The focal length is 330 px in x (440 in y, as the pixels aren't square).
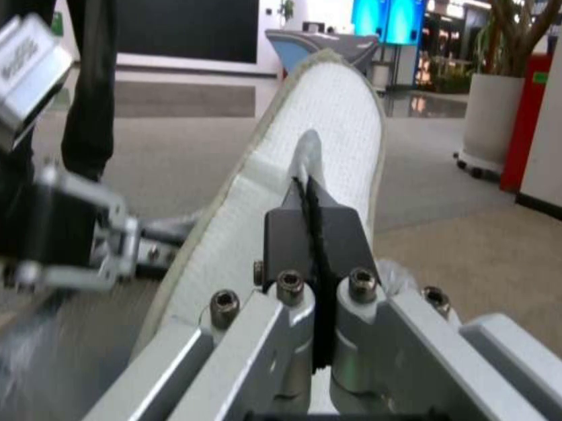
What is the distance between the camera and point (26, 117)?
14.0 centimetres

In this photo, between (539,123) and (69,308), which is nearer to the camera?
(69,308)

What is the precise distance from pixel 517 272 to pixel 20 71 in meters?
1.314

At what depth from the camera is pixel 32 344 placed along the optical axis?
13.6 centimetres

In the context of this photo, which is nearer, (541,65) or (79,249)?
(79,249)

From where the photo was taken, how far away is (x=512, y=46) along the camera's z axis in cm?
191.9

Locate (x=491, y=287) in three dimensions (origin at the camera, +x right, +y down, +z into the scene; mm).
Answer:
(639, 175, 995)

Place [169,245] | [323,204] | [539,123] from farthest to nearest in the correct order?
[539,123] > [169,245] > [323,204]

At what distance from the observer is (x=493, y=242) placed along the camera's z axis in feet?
4.134

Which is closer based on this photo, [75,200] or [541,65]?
[75,200]

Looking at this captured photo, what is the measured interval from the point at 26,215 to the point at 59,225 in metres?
0.012

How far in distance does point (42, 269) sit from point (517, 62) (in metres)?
2.397

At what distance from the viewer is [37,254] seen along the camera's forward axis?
0.429ft

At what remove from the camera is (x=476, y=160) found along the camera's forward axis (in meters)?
2.016

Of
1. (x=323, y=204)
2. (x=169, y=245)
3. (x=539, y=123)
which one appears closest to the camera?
(x=323, y=204)

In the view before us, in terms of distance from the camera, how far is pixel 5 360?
128 mm

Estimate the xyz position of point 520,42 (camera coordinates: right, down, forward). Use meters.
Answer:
(1.403, -0.740, 1.890)

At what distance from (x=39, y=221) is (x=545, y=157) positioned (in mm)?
1991

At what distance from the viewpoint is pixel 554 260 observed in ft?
3.850

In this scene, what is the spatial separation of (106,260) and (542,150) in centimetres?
196.9

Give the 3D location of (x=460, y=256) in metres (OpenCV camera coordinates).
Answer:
(0.626, 0.120, 1.143)

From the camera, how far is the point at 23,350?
0.133 m

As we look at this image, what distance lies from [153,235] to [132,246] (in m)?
0.015
